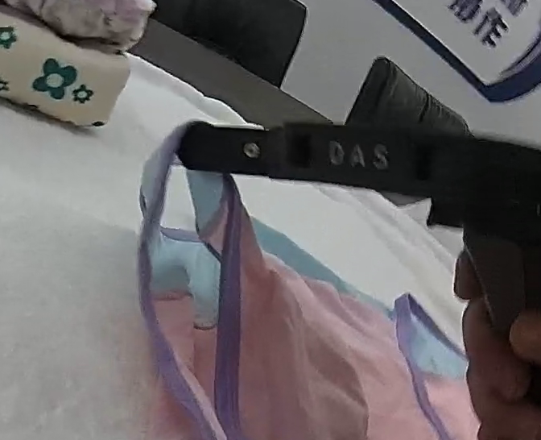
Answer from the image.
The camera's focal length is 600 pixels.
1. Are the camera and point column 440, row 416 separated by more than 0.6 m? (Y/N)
N.
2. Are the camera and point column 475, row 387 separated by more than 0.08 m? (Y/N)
Y.
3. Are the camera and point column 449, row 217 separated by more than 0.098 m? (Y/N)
Y.
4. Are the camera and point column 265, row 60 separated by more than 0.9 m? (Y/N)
Y.
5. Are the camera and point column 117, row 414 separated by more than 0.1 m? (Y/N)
Y.
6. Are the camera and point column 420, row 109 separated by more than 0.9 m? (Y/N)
Y.
